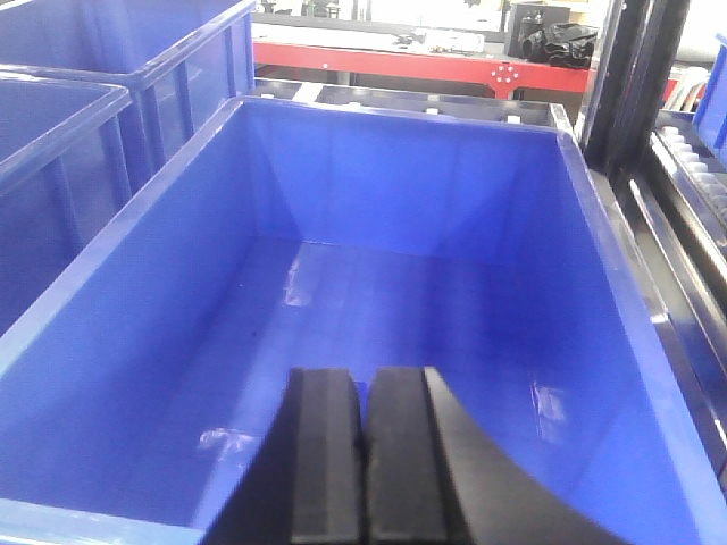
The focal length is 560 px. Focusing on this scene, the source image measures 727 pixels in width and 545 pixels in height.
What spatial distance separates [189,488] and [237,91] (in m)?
0.67

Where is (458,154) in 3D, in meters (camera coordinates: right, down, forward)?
(0.094, -0.100, 0.567)

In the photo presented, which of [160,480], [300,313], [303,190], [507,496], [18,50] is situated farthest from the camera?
[18,50]

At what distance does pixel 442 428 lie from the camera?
90 mm

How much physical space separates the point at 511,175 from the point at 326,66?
3.843 ft

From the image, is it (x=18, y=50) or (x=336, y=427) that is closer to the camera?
(x=336, y=427)

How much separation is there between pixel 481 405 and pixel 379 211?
23.9 centimetres

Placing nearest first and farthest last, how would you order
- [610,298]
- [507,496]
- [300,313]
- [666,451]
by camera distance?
[507,496] < [666,451] < [610,298] < [300,313]

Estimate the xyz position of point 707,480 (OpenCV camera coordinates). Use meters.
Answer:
(0.147, 0.097, 0.243)

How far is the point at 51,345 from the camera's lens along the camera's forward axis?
1.010 ft

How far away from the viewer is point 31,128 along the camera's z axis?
63.1 centimetres

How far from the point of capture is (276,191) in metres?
0.62

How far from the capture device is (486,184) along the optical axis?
0.58 m

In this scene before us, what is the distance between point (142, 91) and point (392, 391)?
2.014ft

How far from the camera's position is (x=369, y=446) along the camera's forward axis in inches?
3.51

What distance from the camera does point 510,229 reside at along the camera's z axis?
59.6 centimetres

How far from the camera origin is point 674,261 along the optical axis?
684 mm

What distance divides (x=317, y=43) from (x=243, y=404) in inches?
53.92

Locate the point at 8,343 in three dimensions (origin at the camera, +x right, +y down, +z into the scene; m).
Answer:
(-0.182, 0.046, 0.291)

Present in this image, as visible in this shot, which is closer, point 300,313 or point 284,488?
point 284,488

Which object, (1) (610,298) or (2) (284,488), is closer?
(2) (284,488)

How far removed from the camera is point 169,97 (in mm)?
691

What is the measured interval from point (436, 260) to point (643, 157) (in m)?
0.45
